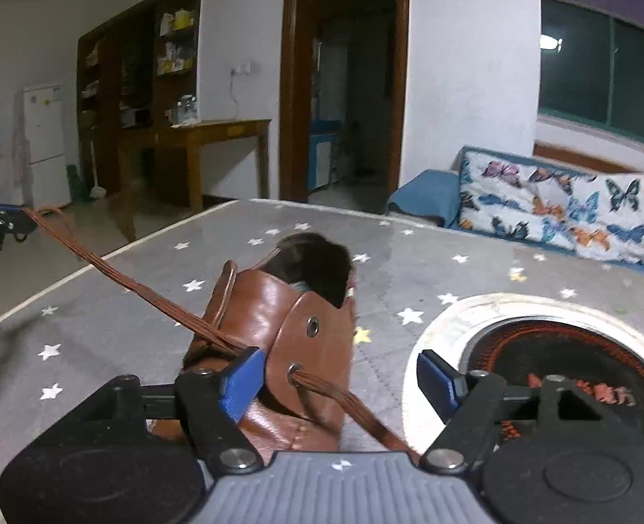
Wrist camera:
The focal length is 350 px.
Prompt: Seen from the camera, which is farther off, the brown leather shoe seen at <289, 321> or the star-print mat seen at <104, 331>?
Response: The star-print mat

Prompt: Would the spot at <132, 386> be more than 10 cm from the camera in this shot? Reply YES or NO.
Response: NO

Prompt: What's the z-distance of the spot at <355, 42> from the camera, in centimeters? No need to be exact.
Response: 366 cm

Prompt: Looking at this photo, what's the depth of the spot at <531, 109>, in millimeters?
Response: 1576 mm

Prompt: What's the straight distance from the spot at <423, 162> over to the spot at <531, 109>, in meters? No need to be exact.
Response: 0.74 m

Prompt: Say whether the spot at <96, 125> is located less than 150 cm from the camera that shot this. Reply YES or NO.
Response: NO

